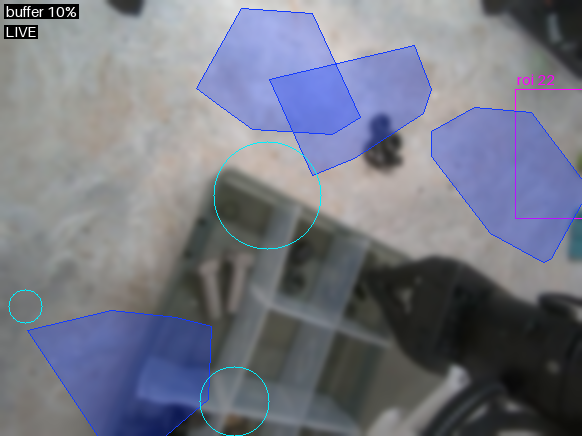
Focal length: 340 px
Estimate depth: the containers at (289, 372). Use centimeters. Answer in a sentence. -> I'd say 32.3 cm.
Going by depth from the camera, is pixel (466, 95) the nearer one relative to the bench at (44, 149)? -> no
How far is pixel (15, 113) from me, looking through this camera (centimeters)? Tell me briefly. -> Estimated at 23.9 cm.
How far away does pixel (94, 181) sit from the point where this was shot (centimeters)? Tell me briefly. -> 26.1 cm.
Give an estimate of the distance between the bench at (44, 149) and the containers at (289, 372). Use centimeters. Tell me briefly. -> roughly 25.5 cm
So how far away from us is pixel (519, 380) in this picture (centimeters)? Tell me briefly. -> 20.6 cm from the camera.
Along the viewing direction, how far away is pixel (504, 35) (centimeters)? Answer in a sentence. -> The camera is 40.7 cm from pixel (504, 35).
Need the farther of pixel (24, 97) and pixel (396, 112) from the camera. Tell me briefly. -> pixel (396, 112)
